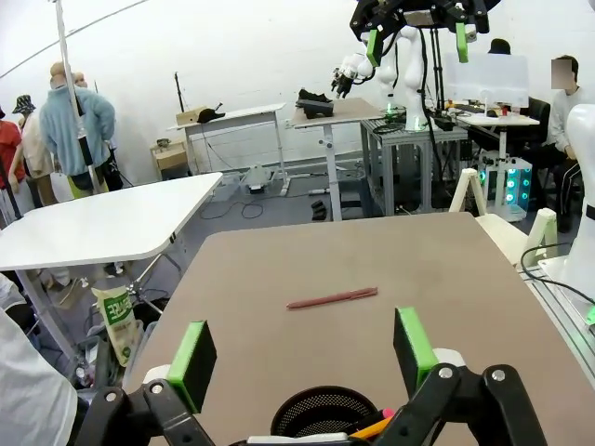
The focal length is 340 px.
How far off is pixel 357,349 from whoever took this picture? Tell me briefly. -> In camera coordinates, pixel 357,349 has a depth of 1.3 ft.
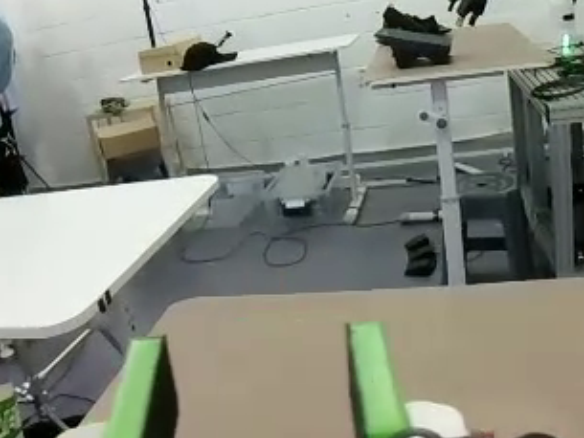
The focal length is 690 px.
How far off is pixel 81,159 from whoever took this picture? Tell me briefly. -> In camera coordinates, pixel 81,159 has a depth of 15.3 ft.
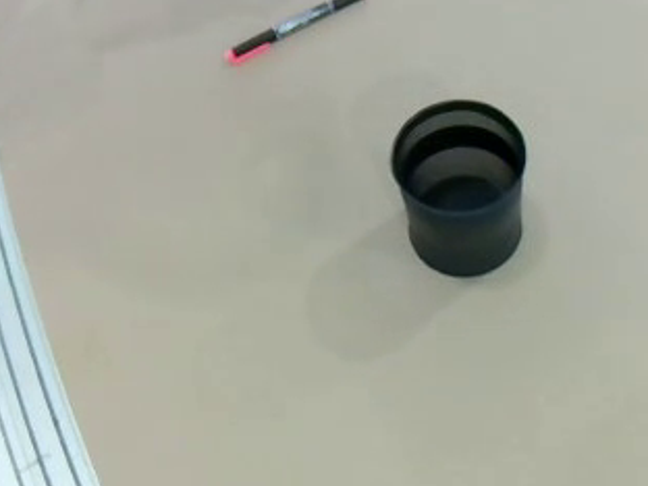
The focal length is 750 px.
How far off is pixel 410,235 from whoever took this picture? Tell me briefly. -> In camera coordinates, pixel 410,235 has a depth of 1.7 ft.
